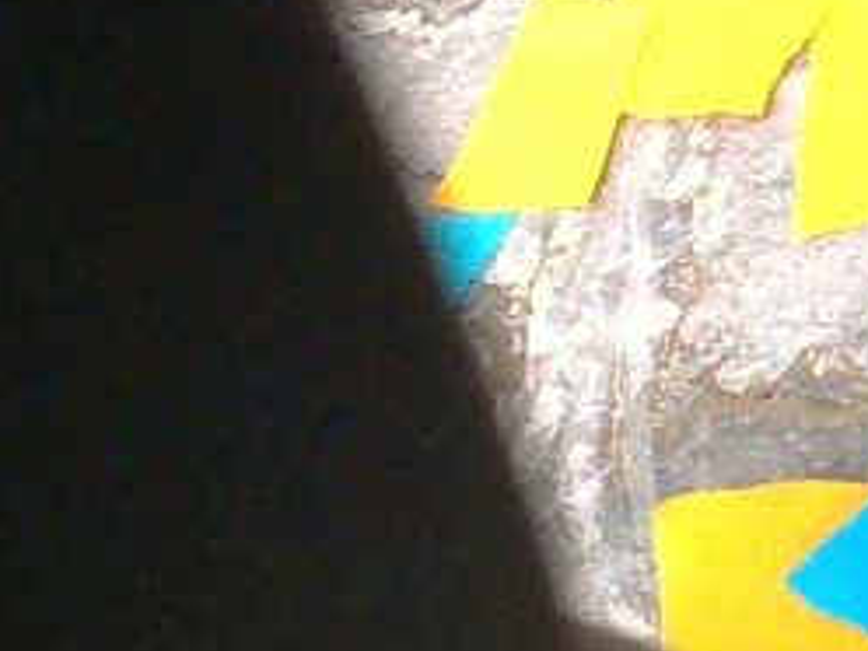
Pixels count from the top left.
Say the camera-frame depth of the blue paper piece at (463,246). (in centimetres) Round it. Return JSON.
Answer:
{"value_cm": 35}
